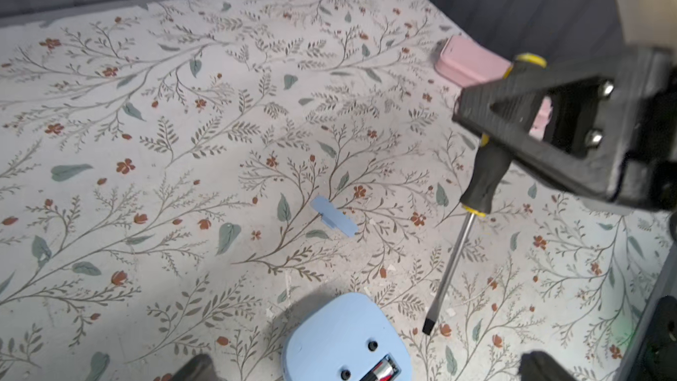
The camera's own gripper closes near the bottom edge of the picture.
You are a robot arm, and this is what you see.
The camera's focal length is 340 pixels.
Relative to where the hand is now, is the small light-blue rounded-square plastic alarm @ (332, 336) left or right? left
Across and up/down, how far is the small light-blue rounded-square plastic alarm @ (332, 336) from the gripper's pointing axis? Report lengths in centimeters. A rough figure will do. left 3 cm, then down 13 cm
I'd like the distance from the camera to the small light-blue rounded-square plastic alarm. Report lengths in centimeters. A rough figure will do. ~26 cm
